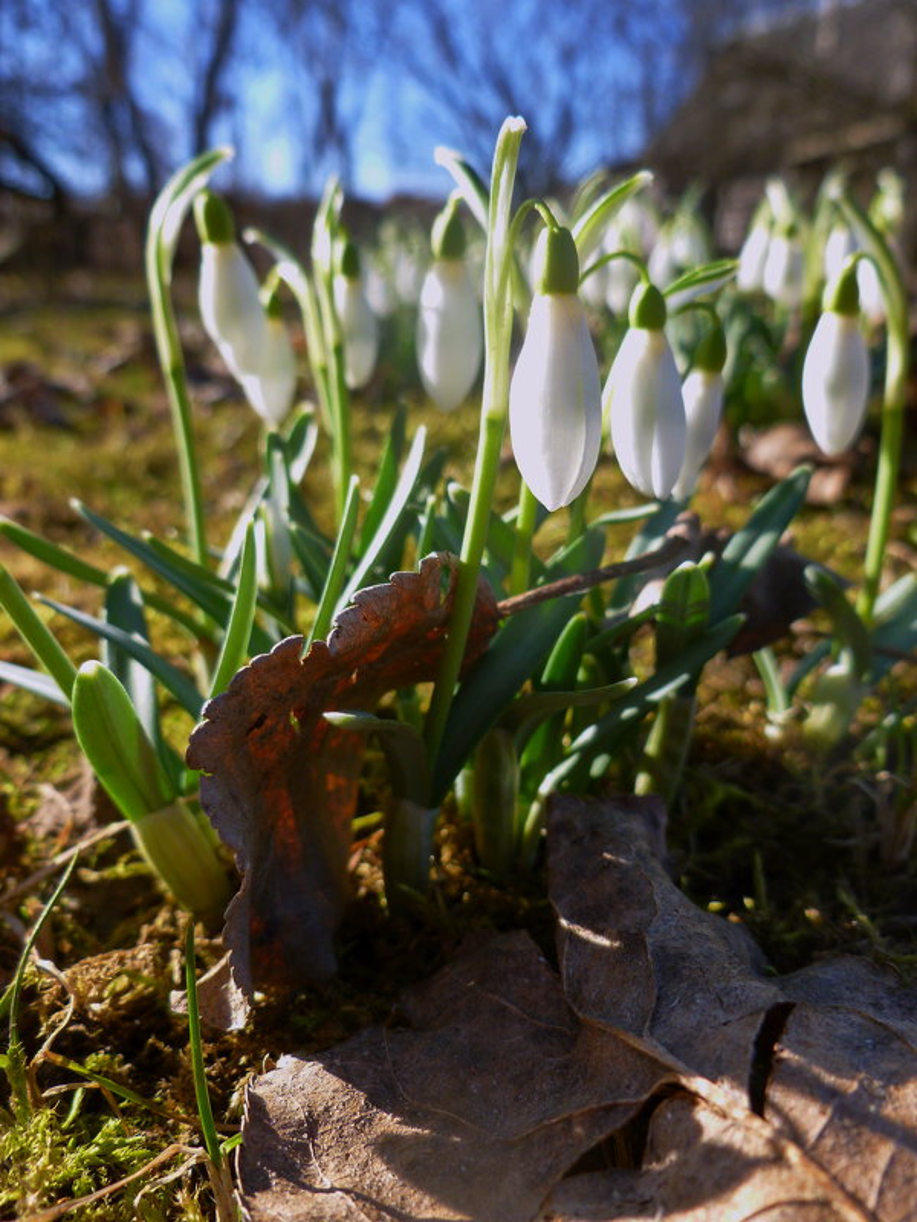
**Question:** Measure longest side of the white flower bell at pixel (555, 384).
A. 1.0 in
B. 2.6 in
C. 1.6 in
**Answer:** A

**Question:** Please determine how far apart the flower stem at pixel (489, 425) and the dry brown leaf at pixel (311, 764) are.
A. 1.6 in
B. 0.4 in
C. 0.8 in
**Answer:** A

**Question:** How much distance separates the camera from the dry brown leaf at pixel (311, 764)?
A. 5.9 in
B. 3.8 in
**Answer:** A

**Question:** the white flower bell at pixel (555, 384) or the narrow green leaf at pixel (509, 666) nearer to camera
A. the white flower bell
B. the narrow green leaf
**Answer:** A

